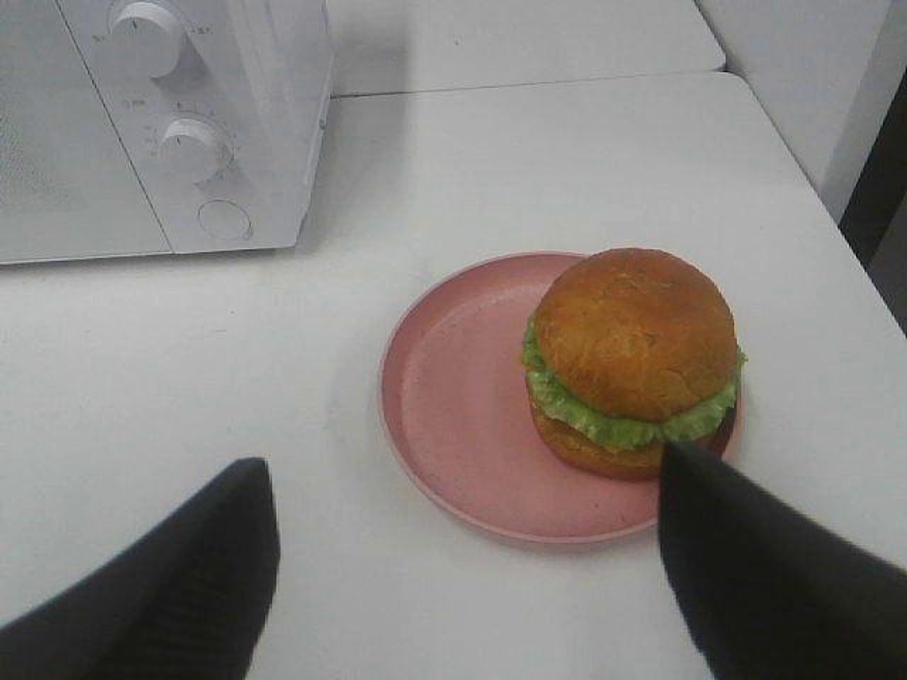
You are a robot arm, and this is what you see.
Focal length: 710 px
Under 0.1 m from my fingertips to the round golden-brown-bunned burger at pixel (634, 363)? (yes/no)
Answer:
No.
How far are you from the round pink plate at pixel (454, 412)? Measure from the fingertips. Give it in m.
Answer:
0.304 m.
